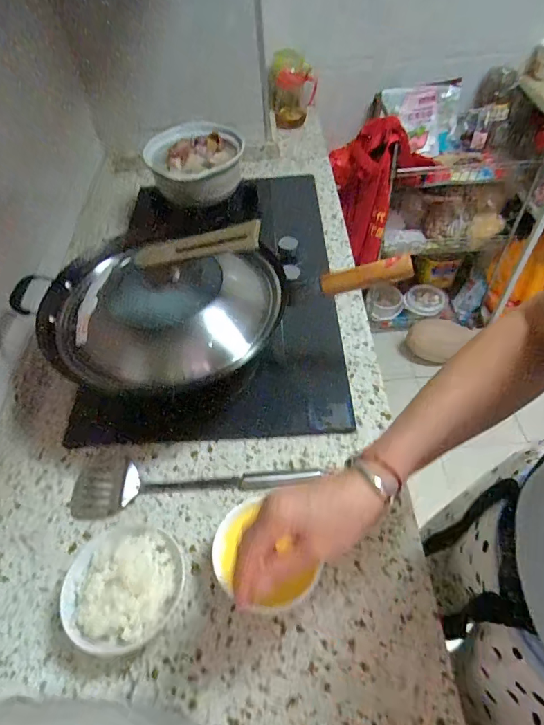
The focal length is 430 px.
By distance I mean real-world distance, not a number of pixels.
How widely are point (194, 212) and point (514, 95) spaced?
3.600 ft

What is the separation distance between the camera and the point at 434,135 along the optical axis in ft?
4.317

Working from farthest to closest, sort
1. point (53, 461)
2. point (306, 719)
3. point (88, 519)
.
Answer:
point (53, 461), point (88, 519), point (306, 719)

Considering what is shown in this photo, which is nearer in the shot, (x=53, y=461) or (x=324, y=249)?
(x=53, y=461)

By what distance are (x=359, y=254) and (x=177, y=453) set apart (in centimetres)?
104.4

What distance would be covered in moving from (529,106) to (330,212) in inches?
31.90

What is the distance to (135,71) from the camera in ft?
4.133

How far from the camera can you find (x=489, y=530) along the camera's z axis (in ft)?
1.430

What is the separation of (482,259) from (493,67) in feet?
2.005

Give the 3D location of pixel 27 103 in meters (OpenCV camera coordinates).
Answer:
(-0.489, -0.518, 0.866)

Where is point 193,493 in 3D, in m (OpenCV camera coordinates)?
(-0.109, 0.182, 0.601)

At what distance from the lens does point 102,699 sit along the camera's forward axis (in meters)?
0.464

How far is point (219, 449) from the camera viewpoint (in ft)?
2.125

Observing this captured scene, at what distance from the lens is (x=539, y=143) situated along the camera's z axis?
129.1cm

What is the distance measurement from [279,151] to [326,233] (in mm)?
352

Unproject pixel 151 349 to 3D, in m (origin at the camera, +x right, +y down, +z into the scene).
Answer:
(-0.168, -0.018, 0.608)

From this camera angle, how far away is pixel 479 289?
1714 millimetres

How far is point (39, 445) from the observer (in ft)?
2.206

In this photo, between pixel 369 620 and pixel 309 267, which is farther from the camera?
pixel 309 267

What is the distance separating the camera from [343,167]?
1.298 m

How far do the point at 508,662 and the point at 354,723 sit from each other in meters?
0.168

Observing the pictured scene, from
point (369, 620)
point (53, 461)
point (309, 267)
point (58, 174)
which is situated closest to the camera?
point (369, 620)

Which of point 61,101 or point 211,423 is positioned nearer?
point 211,423
